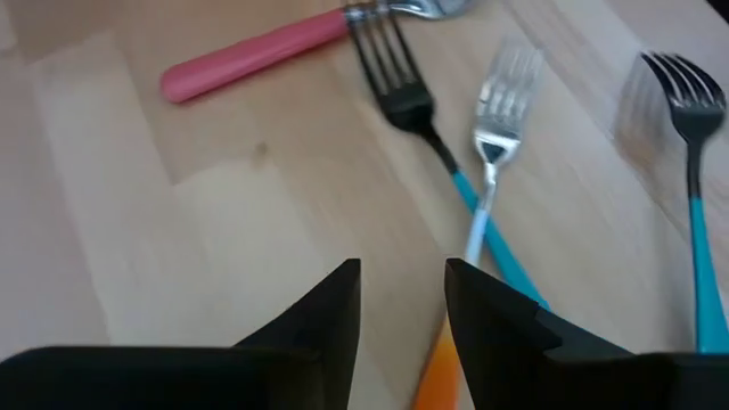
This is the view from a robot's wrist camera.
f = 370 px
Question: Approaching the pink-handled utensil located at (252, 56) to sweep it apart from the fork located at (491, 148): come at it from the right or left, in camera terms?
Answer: right

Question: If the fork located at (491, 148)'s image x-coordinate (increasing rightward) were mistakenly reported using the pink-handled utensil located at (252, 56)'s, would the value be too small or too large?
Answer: too small

